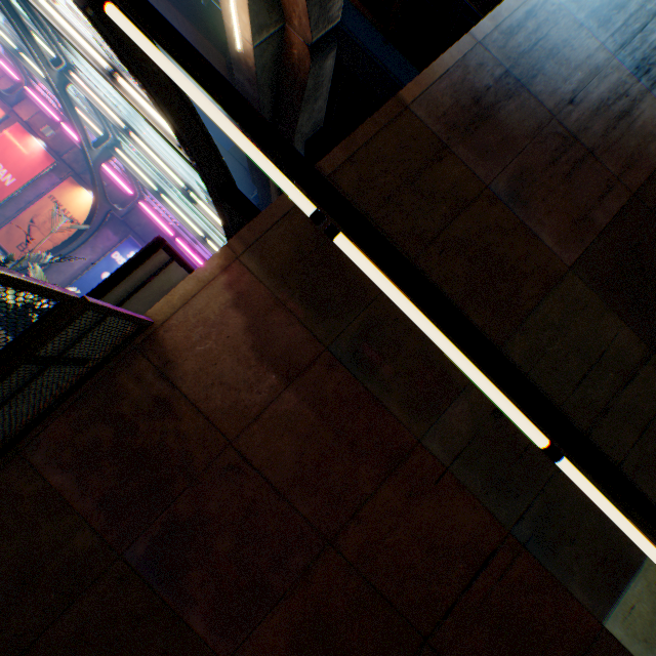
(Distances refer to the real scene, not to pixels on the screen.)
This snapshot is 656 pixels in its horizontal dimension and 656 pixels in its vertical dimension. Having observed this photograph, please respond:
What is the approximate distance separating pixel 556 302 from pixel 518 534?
2.86m

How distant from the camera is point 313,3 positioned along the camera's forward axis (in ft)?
33.0

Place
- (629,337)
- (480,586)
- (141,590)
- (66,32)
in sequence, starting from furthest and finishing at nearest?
(66,32) > (629,337) > (480,586) > (141,590)

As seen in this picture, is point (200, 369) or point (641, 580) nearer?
point (200, 369)

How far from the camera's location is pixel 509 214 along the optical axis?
4309 millimetres

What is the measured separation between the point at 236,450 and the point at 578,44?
7256 millimetres

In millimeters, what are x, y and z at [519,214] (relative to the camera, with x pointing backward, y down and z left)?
(-4324, -1493, -2520)

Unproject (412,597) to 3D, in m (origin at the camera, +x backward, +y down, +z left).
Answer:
(-3.62, 2.97, -0.93)

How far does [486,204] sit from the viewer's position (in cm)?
429

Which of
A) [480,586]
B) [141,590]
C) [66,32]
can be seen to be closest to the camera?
[141,590]

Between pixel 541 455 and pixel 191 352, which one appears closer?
pixel 191 352

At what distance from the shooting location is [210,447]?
3.58m

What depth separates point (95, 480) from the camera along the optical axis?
3.42 meters

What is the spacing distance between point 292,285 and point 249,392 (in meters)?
1.32

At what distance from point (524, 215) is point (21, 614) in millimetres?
7137

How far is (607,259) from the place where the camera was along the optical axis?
4.39 m

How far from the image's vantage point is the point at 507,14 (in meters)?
4.68

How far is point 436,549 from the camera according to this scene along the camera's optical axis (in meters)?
3.71

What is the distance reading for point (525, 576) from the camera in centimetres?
378

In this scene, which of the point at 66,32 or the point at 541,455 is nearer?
the point at 541,455

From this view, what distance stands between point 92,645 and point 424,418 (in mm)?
4085

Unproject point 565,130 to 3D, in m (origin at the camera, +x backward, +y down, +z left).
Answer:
(-4.56, -2.74, -3.30)

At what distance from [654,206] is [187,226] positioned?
12207mm
